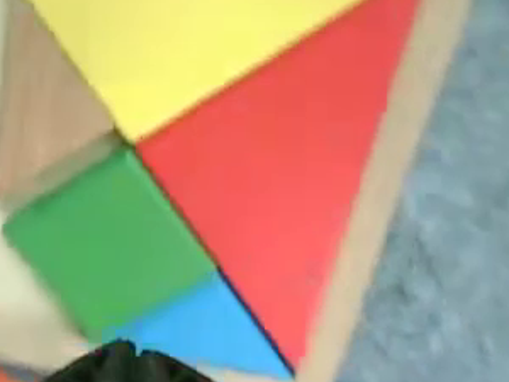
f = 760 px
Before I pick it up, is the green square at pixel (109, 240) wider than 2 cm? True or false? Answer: true
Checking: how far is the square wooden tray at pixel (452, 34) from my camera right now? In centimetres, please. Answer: Somewhere near 14.9 cm.
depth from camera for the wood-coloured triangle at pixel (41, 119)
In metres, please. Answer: About 0.160 m.
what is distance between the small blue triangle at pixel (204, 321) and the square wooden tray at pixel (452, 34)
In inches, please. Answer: About 3.2 in, straight-line.
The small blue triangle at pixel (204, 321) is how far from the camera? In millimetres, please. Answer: I'd say 177 mm.
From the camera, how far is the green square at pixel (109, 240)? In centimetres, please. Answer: The green square at pixel (109, 240) sits about 16.8 cm away.
